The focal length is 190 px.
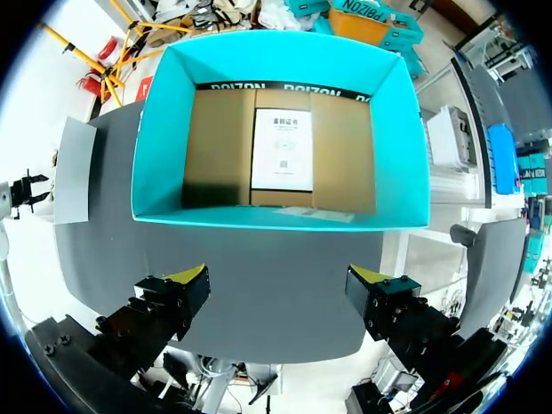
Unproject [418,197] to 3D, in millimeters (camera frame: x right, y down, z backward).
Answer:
(208, -13, -218)

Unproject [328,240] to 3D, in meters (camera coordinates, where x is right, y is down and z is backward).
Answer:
(0.101, 0.065, -0.351)

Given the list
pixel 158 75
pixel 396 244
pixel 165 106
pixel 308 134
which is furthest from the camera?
pixel 396 244

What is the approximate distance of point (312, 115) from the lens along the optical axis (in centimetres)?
34.0

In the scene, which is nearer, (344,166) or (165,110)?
(165,110)

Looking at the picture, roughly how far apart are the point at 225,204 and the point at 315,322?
320 millimetres

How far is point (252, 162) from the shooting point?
345 millimetres

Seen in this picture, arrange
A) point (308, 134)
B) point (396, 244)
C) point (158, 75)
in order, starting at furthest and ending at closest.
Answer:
point (396, 244) > point (308, 134) > point (158, 75)

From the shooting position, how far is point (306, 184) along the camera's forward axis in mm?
346

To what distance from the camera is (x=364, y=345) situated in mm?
420

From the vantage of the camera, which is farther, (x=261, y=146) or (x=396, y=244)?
(x=396, y=244)

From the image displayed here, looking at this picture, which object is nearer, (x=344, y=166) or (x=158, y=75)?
(x=158, y=75)

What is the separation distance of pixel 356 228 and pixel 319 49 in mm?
278

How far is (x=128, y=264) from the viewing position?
0.35 metres

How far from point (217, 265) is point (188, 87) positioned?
1.214 feet

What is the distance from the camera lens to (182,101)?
0.29 m

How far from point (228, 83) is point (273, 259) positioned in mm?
368

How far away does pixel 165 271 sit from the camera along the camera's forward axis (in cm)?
35.5

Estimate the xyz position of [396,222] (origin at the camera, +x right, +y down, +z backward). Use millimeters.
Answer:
(184, 25, -244)

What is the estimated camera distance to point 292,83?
311mm

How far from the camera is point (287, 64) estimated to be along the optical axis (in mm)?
260

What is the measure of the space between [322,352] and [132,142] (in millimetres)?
714

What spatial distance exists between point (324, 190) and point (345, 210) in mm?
57
